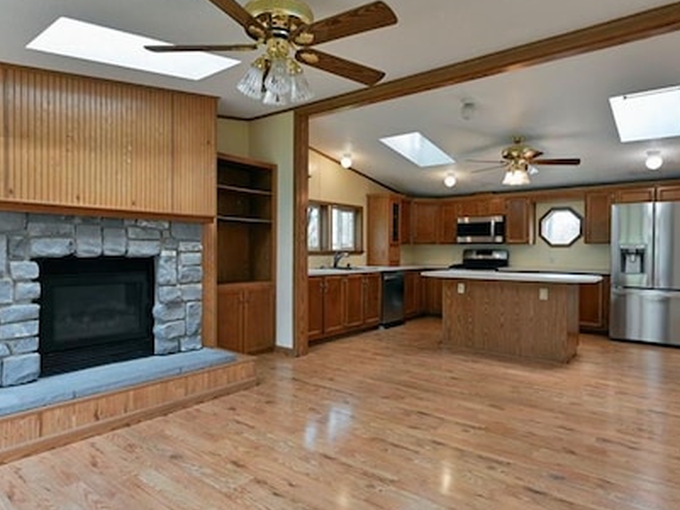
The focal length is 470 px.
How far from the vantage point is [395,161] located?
715 cm

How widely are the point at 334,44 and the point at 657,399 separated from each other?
3738 mm

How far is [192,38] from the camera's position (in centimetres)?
313

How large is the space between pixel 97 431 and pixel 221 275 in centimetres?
240

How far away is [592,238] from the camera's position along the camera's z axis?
6.92 m

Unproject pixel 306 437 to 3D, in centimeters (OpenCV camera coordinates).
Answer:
(-22, 117, 298)

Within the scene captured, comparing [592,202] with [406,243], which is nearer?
[592,202]

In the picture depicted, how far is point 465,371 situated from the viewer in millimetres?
4580

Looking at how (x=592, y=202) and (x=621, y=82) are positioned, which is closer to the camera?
(x=621, y=82)

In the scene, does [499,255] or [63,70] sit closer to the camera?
[63,70]

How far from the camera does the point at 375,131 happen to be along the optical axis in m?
6.13

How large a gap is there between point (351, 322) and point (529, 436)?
356 centimetres

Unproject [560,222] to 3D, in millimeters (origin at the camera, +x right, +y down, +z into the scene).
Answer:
(3523, -514, 7514)

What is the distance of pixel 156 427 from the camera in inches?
124

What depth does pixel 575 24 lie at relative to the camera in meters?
3.04

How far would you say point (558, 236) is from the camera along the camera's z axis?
751 cm

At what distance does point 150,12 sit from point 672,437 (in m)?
4.17

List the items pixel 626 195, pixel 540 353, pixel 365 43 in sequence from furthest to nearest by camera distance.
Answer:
1. pixel 626 195
2. pixel 540 353
3. pixel 365 43

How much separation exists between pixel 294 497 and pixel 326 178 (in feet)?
17.6

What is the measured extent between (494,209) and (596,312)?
224 centimetres

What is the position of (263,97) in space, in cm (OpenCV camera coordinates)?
(-42, -87, 258)

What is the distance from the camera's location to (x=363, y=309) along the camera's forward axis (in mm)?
6642

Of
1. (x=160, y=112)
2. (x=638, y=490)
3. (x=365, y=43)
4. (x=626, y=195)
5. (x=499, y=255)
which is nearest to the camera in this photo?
(x=638, y=490)
